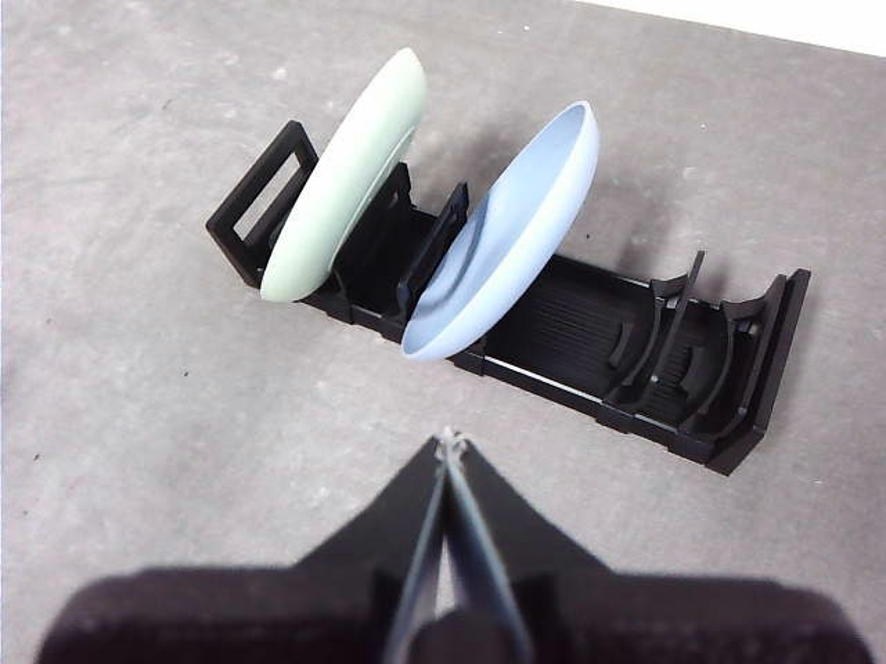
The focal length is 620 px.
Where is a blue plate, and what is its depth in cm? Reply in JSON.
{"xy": [512, 249], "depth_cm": 31.1}
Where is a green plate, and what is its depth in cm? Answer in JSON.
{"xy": [348, 172], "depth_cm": 33.4}
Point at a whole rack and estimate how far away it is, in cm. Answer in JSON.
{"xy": [582, 334], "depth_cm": 46.2}
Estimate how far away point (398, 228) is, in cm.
51.0
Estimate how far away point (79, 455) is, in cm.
46.3
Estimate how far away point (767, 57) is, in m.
0.58
